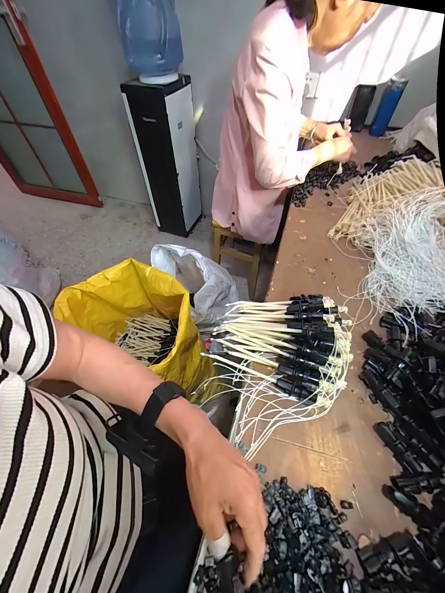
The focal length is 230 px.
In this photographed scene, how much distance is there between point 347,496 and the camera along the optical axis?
32.1 cm

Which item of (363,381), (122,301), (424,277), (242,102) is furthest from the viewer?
(122,301)

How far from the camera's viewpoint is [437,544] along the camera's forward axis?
279 mm

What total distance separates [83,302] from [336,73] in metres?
1.343

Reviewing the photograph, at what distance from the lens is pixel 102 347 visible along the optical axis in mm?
302

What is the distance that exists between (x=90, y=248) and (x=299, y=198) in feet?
4.630

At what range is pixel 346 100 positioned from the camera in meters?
1.070

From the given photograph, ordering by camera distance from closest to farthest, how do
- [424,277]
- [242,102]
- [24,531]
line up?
1. [24,531]
2. [424,277]
3. [242,102]

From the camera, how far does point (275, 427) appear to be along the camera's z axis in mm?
366

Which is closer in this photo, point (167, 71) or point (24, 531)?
point (24, 531)

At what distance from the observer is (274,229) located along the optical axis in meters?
0.898

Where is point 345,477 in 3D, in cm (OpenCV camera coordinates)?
(17.4, 25.7, 33.3)

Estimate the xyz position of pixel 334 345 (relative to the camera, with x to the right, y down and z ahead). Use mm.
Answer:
(184, 81, 385)

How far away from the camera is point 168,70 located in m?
1.049

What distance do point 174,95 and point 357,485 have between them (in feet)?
4.978

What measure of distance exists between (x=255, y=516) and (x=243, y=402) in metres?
0.158

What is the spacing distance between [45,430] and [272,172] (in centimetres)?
73.8

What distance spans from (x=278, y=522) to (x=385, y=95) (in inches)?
56.97

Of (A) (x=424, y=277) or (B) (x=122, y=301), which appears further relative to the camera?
(B) (x=122, y=301)

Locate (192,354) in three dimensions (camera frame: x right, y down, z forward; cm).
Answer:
(-9.9, 19.5, 78.5)

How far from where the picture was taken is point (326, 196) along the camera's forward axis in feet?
2.517

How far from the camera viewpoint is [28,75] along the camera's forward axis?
3.475 feet

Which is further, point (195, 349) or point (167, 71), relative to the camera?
point (167, 71)
